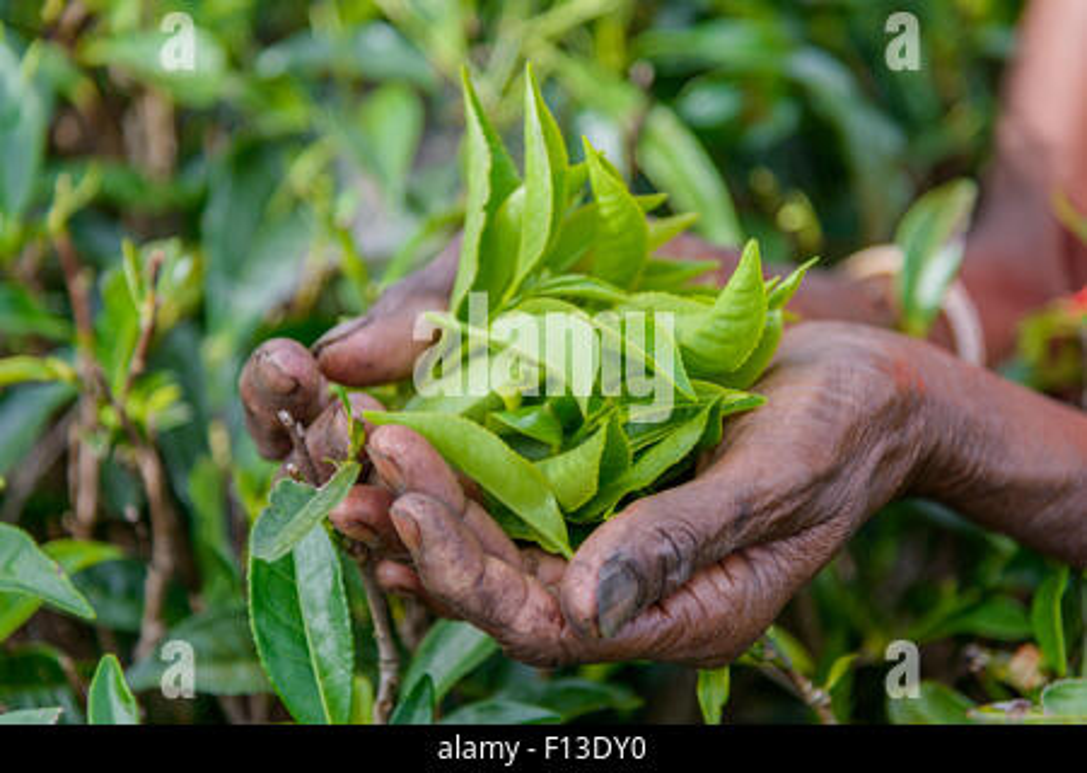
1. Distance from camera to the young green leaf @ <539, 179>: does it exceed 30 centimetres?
yes
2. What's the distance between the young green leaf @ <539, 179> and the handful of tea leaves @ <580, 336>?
As the crow flies, the young green leaf @ <539, 179> to the handful of tea leaves @ <580, 336> is 6.0 centimetres.
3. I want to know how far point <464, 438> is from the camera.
The distance from the camera to point <464, 438> is 49.7 centimetres.
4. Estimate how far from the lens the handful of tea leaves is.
From where the picture was taken, the handful of tea leaves is about 49.6 centimetres away.
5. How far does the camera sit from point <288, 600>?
The z-distance from the camera to point <288, 600> is 54.0 centimetres.
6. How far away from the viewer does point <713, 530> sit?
Point <713, 530> is at a depth of 49.0 centimetres.
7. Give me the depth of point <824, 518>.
From the lens, point <824, 518> is about 53.4 centimetres away.
